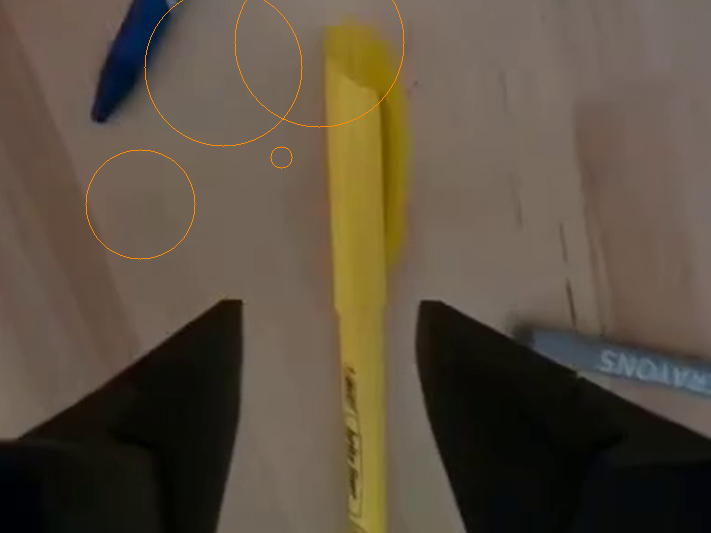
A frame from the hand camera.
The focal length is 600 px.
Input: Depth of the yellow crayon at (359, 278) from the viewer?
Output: About 12.9 centimeters
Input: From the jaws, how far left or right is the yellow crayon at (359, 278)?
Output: 0.5 centimeters right
